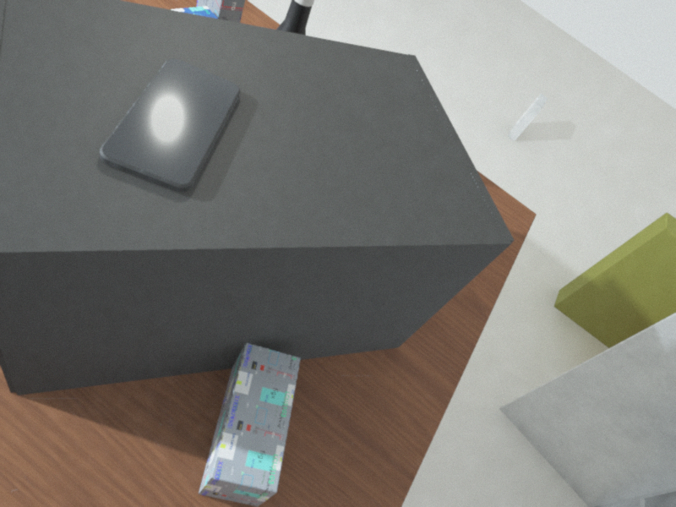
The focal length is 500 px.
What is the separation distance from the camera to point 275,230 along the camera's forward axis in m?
0.39

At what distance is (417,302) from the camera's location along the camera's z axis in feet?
1.82

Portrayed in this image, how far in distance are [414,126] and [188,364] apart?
0.35m

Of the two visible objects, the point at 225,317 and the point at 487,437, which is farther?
the point at 487,437

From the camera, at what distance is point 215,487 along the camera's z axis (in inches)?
18.21

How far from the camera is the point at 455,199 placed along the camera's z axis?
499 millimetres

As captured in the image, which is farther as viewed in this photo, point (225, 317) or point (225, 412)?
point (225, 412)

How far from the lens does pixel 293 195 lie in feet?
1.38

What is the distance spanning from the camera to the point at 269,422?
0.48 metres

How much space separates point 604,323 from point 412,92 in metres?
1.94

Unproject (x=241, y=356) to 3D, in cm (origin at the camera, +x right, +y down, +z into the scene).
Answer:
(-10.1, 10.7, 52.1)

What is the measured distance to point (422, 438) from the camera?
2.015 ft

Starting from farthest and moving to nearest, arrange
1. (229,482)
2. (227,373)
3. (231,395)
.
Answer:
(227,373), (231,395), (229,482)

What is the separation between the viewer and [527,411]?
67.50 inches

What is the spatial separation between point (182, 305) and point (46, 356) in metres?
0.13

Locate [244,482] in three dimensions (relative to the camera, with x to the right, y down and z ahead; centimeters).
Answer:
(-8.3, 20.5, 44.4)

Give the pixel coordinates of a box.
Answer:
(252, 427)

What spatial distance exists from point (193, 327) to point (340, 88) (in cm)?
29.1
